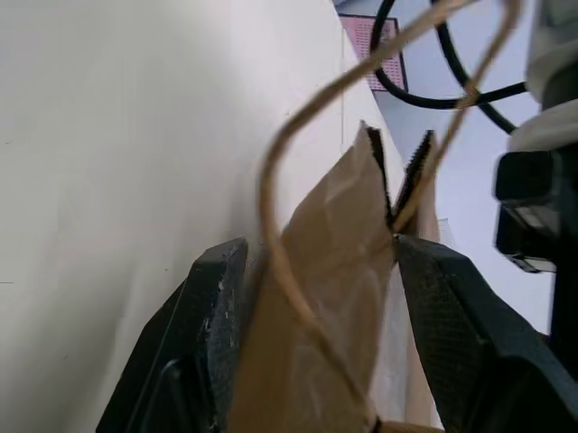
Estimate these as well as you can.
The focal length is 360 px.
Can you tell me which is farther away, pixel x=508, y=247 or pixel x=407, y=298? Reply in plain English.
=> The farther one is pixel x=508, y=247.
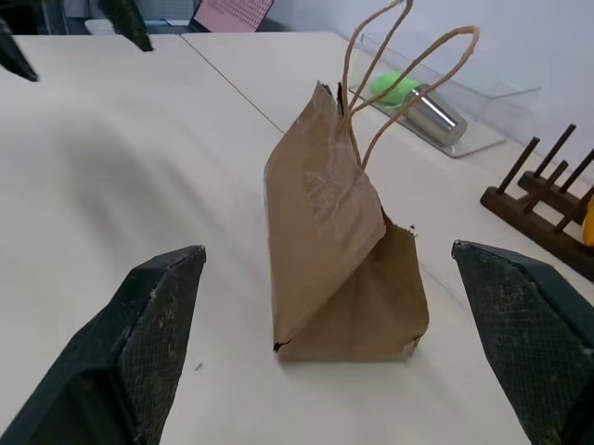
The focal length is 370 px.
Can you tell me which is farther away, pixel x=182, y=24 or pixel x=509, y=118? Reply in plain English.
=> The farther one is pixel x=182, y=24.
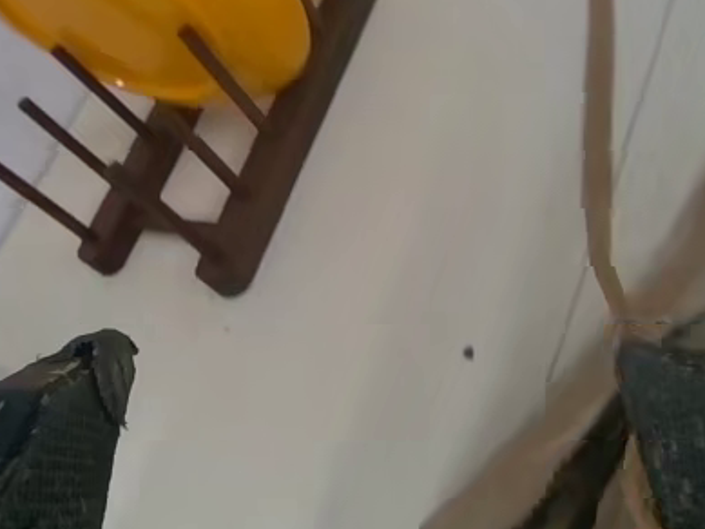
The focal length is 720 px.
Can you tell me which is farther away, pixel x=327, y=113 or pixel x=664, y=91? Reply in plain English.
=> The farther one is pixel x=327, y=113.
